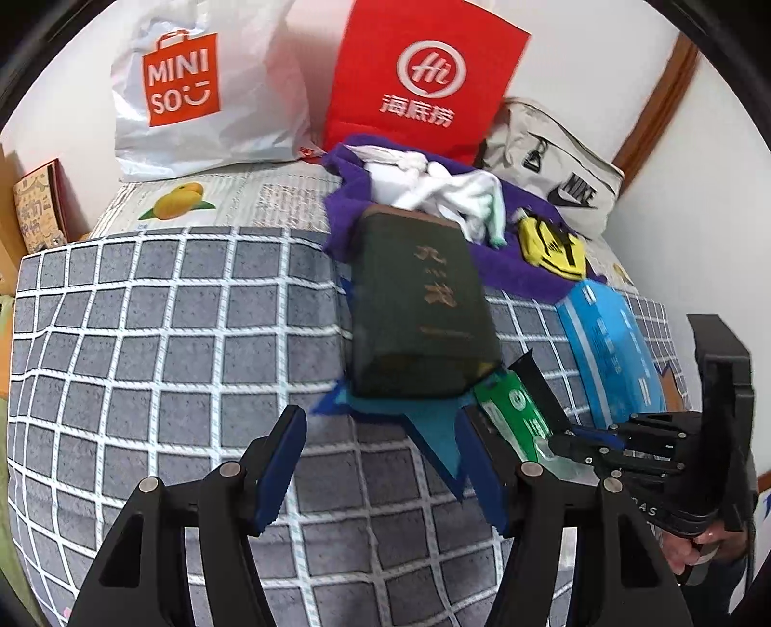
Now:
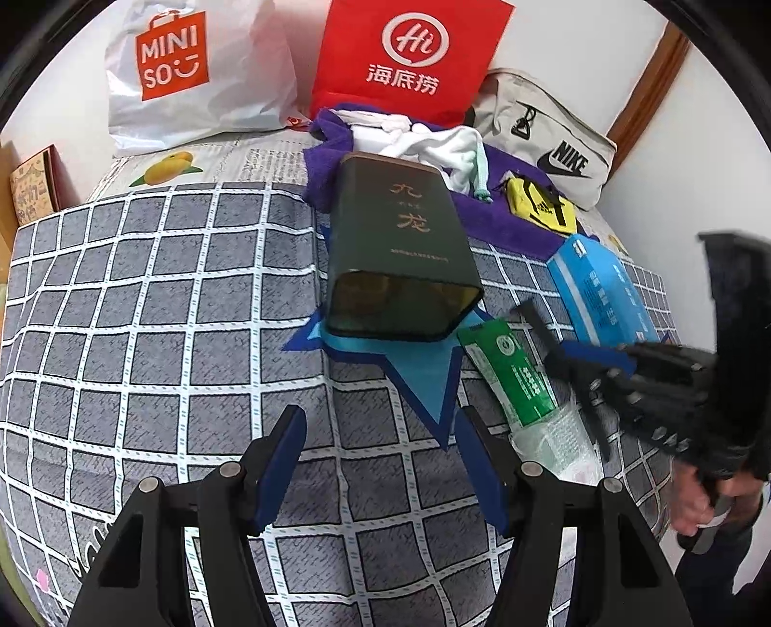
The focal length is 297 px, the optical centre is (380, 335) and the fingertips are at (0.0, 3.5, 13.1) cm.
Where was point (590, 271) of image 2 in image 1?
[598, 318]
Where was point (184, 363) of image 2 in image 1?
[212, 425]
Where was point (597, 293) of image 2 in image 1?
[604, 341]
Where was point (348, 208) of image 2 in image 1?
[373, 271]
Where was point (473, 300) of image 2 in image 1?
[492, 368]
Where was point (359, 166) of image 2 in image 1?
[383, 223]
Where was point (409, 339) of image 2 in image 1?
[428, 398]
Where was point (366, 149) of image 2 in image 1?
[385, 194]
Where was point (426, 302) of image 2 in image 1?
[446, 365]
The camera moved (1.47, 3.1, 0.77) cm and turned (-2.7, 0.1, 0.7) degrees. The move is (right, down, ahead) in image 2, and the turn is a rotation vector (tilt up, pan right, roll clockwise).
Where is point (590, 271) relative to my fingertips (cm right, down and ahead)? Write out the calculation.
Same point in image 1: (598, 318)
Lens distortion: too large to triangulate
Depth ≈ 22.5 cm
Right of the camera ≈ 19.9 cm
Down from the camera ≈ -6.0 cm
From the fingertips = (right, down, depth) - fingertips = (19.9, -6.0, 22.5) - (0.0, 3.5, 13.1) = (19.9, -9.5, 9.4) cm
Would closing now pinch that exact spot? no
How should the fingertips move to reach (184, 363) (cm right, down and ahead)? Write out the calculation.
Same point in image 1: (212, 425)
Lens distortion: too large to triangulate
Depth ≈ 14.4 cm
Right of the camera ≈ -11.4 cm
Down from the camera ≈ 1.6 cm
From the fingertips = (right, down, depth) - fingertips = (-11.4, 1.6, 14.4) - (0.0, 3.5, 13.1) = (-11.4, -1.9, 1.3) cm
Would closing now pinch that exact spot? no
